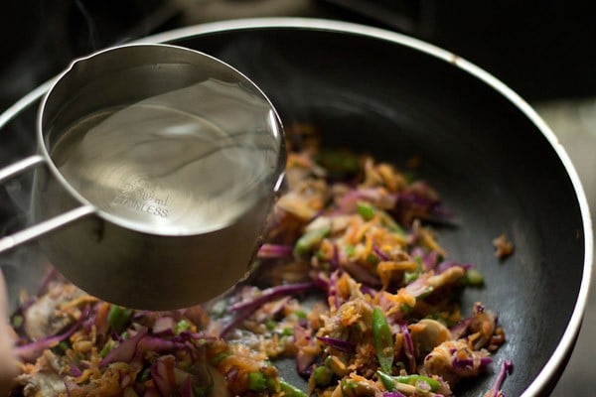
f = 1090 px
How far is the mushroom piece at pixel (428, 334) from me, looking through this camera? 17.4 inches
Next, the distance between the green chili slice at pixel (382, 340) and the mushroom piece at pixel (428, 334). 0.8 inches
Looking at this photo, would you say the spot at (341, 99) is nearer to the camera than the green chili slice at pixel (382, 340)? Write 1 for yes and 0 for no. 0
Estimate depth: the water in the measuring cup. 16.9 inches
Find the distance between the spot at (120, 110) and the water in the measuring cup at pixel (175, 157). 1.2 inches
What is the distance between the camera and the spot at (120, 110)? 17.1 inches
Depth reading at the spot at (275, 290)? 18.7 inches
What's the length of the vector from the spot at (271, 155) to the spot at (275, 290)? 3.1 inches
